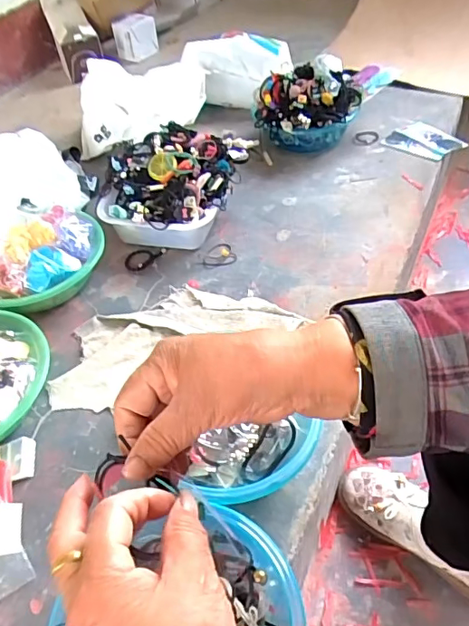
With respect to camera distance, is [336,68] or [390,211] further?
[336,68]

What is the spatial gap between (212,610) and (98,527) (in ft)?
0.20

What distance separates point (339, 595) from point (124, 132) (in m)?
0.98

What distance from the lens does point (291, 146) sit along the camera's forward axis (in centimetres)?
109.3

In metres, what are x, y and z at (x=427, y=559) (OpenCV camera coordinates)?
(0.254, 0.324, 0.662)

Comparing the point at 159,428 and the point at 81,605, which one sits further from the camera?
the point at 159,428

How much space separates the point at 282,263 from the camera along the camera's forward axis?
876 millimetres

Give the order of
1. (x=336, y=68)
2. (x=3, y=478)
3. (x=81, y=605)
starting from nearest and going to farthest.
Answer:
1. (x=81, y=605)
2. (x=3, y=478)
3. (x=336, y=68)

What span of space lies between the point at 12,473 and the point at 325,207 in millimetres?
696

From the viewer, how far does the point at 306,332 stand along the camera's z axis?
29.3cm

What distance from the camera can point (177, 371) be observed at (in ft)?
0.93

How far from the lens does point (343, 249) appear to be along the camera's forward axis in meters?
0.89

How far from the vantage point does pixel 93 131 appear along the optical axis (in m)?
1.16

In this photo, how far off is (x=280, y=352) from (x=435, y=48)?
1568mm

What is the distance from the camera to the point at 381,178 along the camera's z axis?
1028 millimetres

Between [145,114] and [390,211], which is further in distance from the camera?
[145,114]

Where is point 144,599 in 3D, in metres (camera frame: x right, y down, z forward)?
(-0.036, 0.116, 0.202)

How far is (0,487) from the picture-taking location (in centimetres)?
59.3

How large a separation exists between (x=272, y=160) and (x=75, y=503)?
0.97m

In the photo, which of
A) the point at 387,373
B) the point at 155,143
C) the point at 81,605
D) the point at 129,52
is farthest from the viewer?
the point at 129,52

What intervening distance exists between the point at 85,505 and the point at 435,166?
39.00 inches

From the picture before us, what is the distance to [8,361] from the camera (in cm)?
67.3

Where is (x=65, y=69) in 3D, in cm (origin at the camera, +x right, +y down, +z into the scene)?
(-51.6, -74.3, 155.5)
